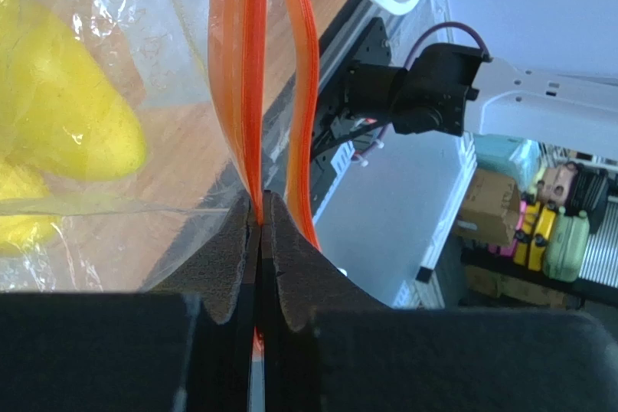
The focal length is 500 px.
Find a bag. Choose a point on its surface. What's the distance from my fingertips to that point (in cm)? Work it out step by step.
Where the fingertips would meet: at (260, 204), depth: about 14.9 cm
Bag: at (570, 237), depth: about 357.7 cm
Forward = object depth - fingertip depth = 357.7 - 14.9 = 342.8 cm
Right of the fingertips: about 223.6 cm
Down from the fingertips: about 67.7 cm
Straight-line distance = sqrt(forward^2 + right^2 + down^2) = sqrt(342.8^2 + 223.6^2 + 67.7^2) = 414.8 cm
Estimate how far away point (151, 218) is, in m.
0.386
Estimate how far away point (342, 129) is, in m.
0.571
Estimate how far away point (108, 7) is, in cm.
32.7
